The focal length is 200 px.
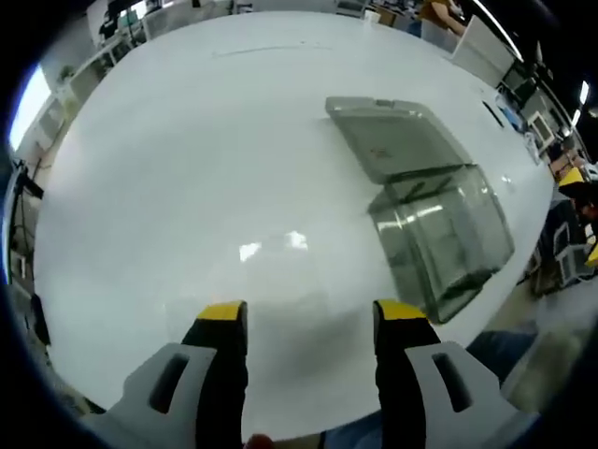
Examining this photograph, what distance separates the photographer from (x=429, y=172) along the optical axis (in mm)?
158

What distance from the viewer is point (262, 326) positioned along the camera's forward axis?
132 mm

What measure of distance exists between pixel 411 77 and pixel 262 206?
17.34 inches

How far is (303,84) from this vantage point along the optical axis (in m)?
0.243

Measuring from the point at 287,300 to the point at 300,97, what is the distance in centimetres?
23.7

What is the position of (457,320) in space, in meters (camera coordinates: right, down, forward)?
(0.161, 0.110, 0.146)

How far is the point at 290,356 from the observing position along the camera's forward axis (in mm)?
126

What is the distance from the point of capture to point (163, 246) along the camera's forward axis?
0.143 meters

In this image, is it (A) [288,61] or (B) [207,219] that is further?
(A) [288,61]

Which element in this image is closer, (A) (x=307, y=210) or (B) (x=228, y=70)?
(A) (x=307, y=210)

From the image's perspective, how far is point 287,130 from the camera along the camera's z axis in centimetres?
20.3

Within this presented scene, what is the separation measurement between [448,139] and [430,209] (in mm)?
112

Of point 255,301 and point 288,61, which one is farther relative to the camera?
point 288,61

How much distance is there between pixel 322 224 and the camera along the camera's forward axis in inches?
6.61

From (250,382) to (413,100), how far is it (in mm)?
441

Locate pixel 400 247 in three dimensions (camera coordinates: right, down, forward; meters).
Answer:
(0.070, 0.023, 0.138)

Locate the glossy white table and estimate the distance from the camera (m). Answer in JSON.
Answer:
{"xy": [187, 159], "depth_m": 0.177}

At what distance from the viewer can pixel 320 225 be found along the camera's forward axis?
0.549 feet
